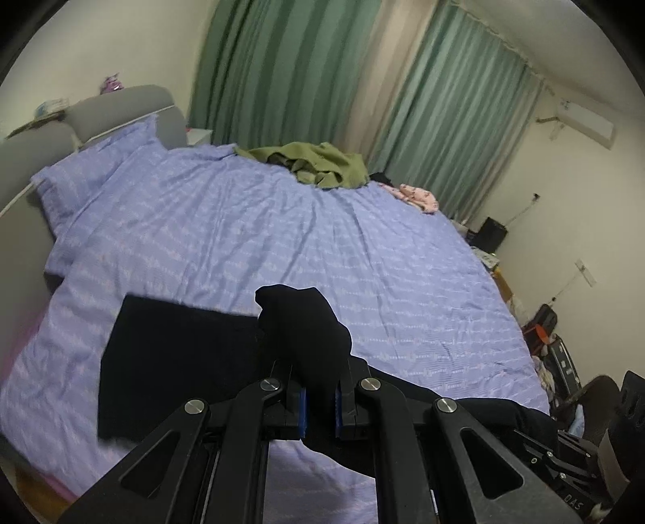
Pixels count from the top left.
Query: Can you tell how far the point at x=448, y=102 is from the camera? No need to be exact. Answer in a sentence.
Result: The estimated depth of the point at x=448, y=102 from the camera is 173 cm.
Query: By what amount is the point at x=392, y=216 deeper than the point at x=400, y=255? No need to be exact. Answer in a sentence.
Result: The point at x=392, y=216 sits deeper in the scene than the point at x=400, y=255, by 28 cm.
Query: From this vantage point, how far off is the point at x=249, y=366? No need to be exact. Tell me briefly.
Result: The scene depth at the point at x=249, y=366 is 39 cm.
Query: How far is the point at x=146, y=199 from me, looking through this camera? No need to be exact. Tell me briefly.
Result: The point at x=146, y=199 sits 57 cm from the camera.
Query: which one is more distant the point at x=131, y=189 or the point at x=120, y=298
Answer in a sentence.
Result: Comparing the point at x=120, y=298 and the point at x=131, y=189, the more distant object is the point at x=131, y=189.
